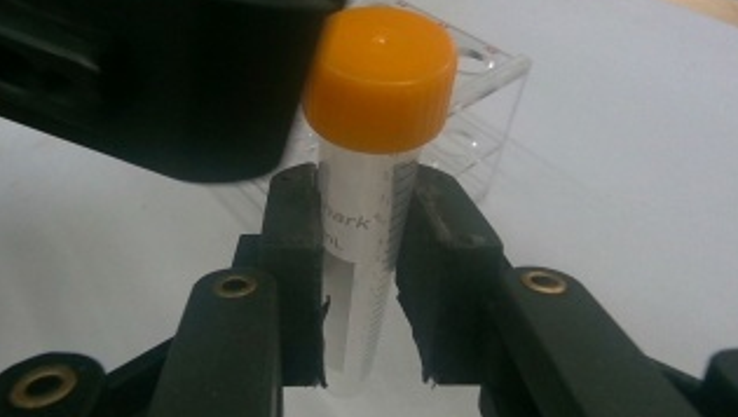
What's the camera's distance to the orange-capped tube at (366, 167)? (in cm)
7.6
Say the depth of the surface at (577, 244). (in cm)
23.1
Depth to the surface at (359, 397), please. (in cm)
17.6
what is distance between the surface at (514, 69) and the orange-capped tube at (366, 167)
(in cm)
13.4
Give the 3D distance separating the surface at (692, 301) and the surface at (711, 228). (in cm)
4.7
